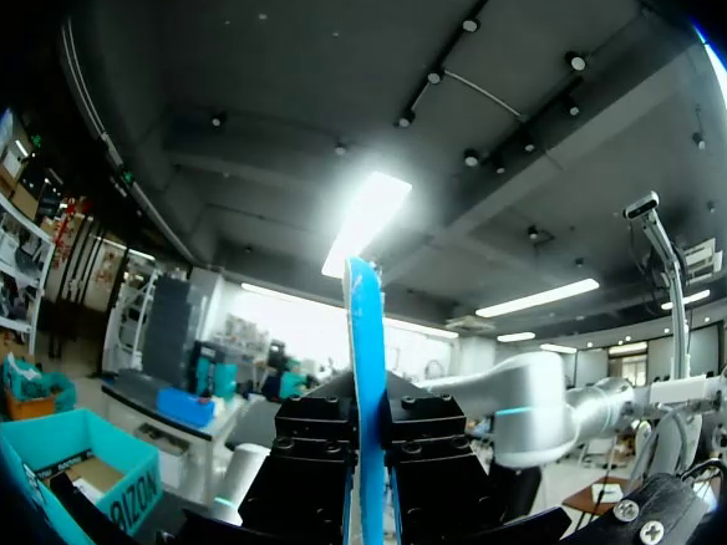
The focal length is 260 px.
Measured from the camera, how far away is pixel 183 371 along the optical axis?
4.526 feet

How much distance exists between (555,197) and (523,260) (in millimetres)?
968

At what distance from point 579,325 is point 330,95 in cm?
611.6

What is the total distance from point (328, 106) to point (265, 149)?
91.4cm

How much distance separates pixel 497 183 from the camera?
1.79 m

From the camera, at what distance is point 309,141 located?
214.9 cm

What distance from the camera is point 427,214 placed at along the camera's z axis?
8.895 feet

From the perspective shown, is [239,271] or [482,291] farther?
[239,271]

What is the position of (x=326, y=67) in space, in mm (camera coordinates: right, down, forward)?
(-267, -1445, 1431)

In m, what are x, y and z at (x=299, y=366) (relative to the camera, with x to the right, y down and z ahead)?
(-1.028, 1.491, 3.933)

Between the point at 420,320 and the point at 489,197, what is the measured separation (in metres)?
3.25

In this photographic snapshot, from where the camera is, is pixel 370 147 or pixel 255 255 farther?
pixel 255 255

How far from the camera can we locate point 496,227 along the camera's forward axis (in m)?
2.59

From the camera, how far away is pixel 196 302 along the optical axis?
162.1cm

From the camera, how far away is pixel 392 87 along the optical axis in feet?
4.97

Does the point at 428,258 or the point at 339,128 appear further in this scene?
the point at 428,258

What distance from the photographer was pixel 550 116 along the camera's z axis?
48.01 inches

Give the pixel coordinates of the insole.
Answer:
(365, 349)
